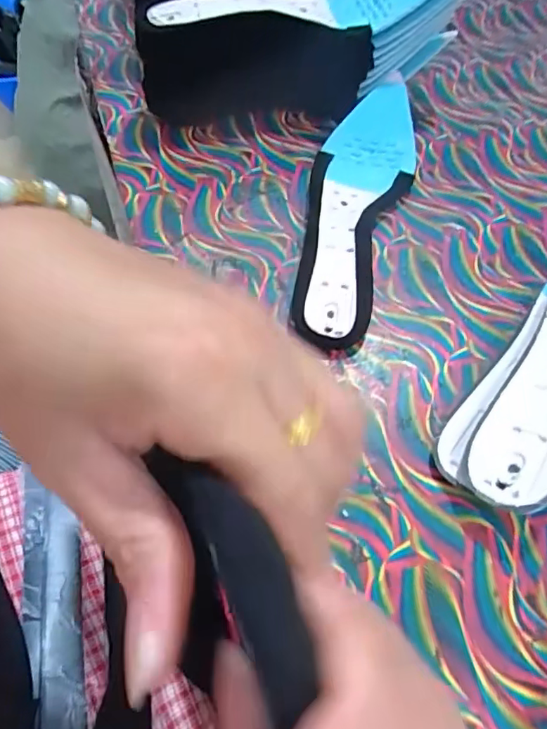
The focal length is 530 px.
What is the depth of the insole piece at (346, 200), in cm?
37.9
